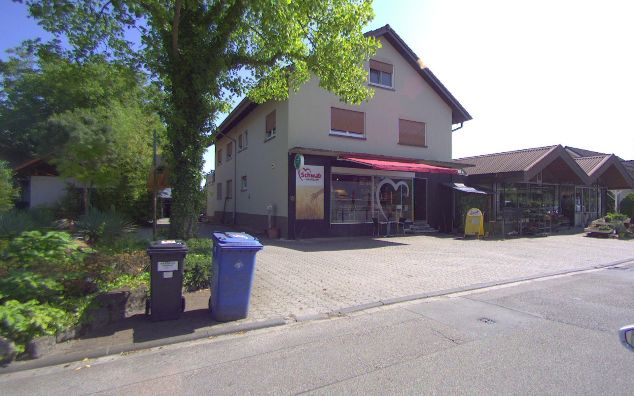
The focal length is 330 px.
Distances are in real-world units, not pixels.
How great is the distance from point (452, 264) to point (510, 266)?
141 cm

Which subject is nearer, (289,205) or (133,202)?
(289,205)

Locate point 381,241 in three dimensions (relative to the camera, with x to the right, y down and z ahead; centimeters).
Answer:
(245, 153, 1274)

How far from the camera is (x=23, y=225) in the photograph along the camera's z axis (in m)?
5.35

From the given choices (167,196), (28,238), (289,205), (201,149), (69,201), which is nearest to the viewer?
(28,238)

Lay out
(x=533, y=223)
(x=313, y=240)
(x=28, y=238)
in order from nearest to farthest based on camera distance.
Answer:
(x=28, y=238)
(x=313, y=240)
(x=533, y=223)

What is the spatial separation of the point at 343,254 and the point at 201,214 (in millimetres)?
28535

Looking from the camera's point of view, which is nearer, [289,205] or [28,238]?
[28,238]

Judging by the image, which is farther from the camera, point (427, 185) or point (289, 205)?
point (427, 185)

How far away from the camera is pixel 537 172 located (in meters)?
19.7

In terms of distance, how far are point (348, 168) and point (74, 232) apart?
1084cm

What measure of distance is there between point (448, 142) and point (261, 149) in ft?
34.2

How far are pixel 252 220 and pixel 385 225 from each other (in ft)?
23.9

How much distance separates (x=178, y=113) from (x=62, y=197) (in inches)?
565

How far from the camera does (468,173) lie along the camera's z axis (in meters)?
18.8

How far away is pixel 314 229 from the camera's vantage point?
1429 centimetres

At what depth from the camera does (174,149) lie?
705cm

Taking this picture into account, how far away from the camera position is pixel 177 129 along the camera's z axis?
6982mm

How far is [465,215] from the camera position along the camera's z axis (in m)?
15.5

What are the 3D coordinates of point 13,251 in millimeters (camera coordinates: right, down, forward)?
(-4146, 662, 4398)

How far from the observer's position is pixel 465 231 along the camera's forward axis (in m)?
15.6

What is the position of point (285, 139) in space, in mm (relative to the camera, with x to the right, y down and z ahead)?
(-1431, -2484, 13711)

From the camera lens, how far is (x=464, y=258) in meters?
9.42
